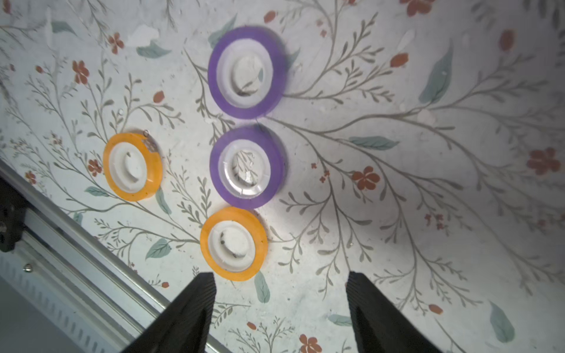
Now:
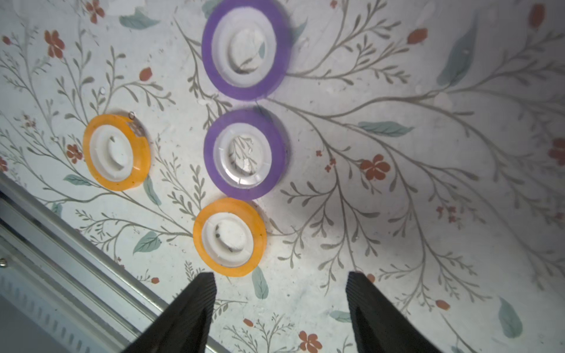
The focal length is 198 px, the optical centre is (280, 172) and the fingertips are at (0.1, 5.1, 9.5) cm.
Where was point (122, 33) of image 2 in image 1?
[138, 62]
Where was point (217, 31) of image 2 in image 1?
[222, 59]
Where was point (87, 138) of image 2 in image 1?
[107, 154]
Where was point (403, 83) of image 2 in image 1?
[388, 101]
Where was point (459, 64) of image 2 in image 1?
[438, 84]
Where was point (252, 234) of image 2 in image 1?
[254, 241]
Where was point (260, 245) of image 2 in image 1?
[261, 251]
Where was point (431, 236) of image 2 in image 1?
[421, 242]
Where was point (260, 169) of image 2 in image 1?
[261, 180]
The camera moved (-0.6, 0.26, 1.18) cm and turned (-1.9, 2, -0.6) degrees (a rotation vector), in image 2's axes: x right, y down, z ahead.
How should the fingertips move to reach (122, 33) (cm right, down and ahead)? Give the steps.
In image 1: (138, 62)
Lens distortion: small, but non-square pixels can throw off triangulation
Depth by eye ~ 13.9 cm
Right of the camera ~ -11.1 cm
Down from the camera ~ -9.1 cm
From the fingertips = (right, down, depth) - fingertips = (-11.1, -9.1, 13.9) - (0.1, 5.1, 9.5) = (-11.2, -14.2, 4.4) cm
Would closing now pinch that exact spot? no
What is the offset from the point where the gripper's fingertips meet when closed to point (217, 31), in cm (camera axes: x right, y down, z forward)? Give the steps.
In image 1: (222, 59)
Lens distortion: small
With the camera's turn undone = (222, 59) rotated by (1.9, -2, 0.6) degrees = (214, 48)
Parallax in y = 48 - 31 = 17 px
Pixels from centre = 48 - 172 = -124 px
Depth = (focal length * move down - pixels from centre * move ahead) / parallax = (198 * 0.26 - (-124) * 1.18) / 17 = (51.48 - (-146.32)) / 17 = 197.8 / 17 = 11.6 cm
Right of the camera ~ -3.7 cm
Down from the camera ~ -7.7 cm
From the fingertips = (right, down, depth) - fingertips = (-3.7, -7.7, 11.6) - (0.1, 5.1, 9.5) = (-3.8, -12.8, 2.1) cm
Would closing now pinch that exact spot? no
